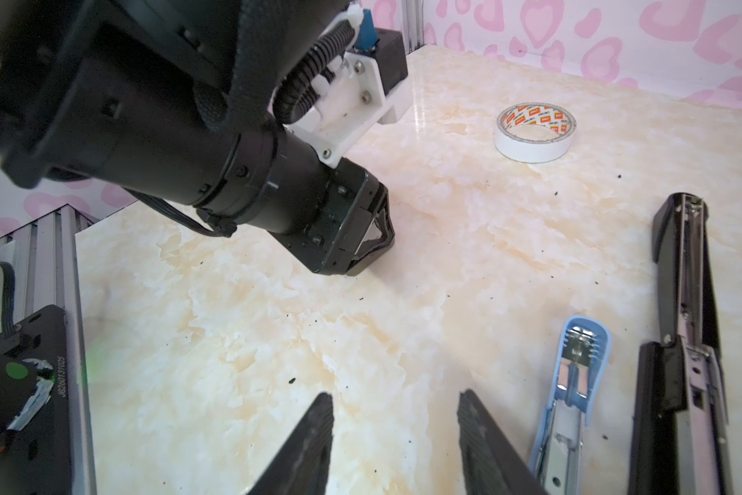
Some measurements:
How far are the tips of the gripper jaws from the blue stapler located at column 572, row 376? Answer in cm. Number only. 14.7
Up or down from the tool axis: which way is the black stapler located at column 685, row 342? down
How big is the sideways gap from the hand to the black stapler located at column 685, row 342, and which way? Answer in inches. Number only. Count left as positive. -7.3
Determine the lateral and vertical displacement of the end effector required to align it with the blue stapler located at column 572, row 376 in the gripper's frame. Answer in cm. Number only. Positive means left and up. (-11.8, -6.3)
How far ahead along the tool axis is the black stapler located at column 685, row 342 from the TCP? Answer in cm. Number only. 6.7
